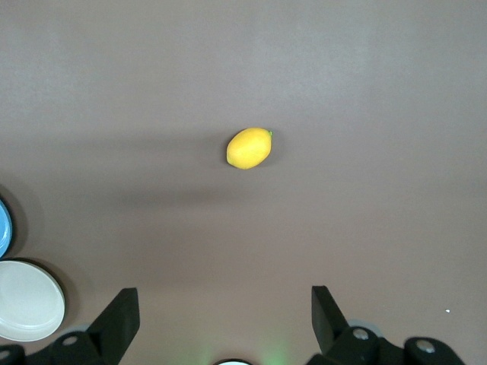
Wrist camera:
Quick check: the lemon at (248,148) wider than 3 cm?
Yes.
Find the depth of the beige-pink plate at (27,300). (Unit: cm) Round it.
Estimated at 64 cm.
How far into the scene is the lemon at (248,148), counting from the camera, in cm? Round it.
Depth: 50 cm.
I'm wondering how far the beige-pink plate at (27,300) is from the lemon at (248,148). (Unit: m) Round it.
Best guess: 0.59 m.
